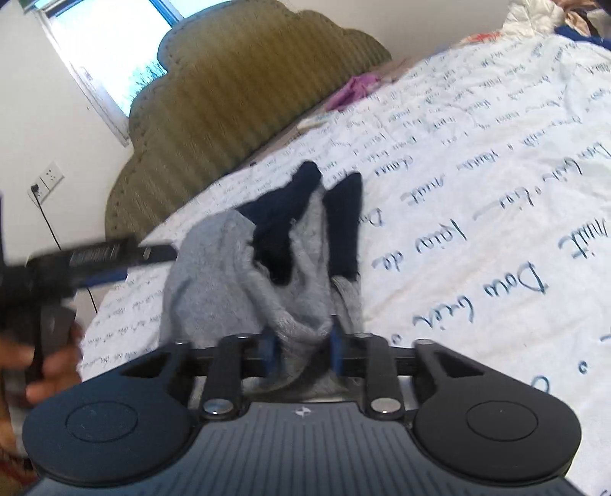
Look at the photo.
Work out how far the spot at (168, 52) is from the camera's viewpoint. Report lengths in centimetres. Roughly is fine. 90 cm
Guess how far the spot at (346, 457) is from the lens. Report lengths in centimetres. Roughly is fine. 4 cm
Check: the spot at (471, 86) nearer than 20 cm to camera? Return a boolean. False
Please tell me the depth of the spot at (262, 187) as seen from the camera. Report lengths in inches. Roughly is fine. 20 in
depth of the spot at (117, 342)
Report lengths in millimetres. 386 mm
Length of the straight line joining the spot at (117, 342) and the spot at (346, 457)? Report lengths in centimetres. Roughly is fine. 48 cm
